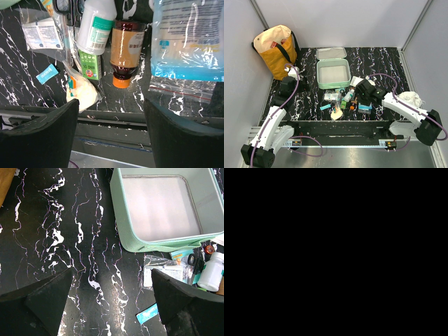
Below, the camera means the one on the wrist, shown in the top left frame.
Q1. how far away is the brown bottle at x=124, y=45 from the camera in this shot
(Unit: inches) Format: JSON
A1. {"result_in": 7.0}

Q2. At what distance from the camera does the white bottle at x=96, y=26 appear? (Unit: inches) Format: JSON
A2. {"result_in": 7.1}

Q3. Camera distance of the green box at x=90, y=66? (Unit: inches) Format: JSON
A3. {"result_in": 9.7}

